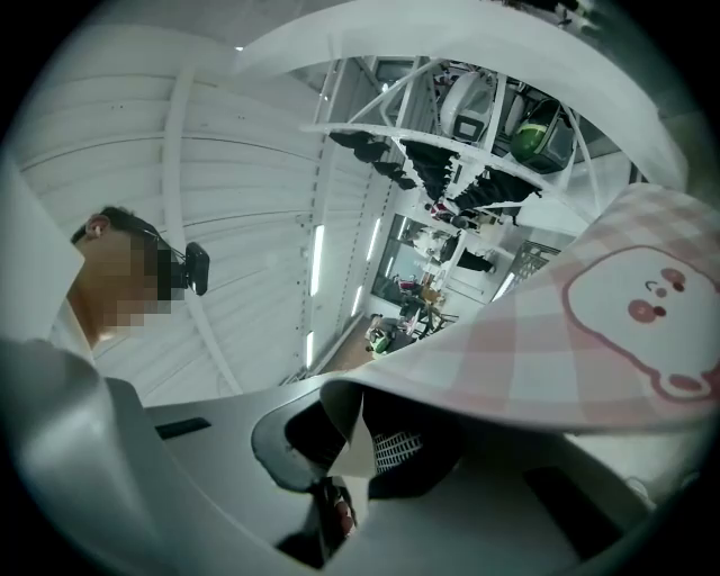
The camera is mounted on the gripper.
Say which is nearer to the lens: the surface at column 331, row 170 or the surface at column 225, row 358. The surface at column 225, row 358.
Quick one: depth of the surface at column 235, row 174? Round it. Say it as you would aloud. One hundred twenty-three centimetres.
If you stretched a string from the surface at column 263, row 188 straight to the surface at column 331, row 170, how long would it be? Round it. Say it as you would aloud. One hundred twenty-one centimetres.
What's the camera's distance to the surface at column 270, row 140? Round it. Say it as you would aloud. One hundred thirty-two centimetres.
Which has the larger distance to the camera, the surface at column 263, row 188 or the surface at column 258, row 325? The surface at column 258, row 325.
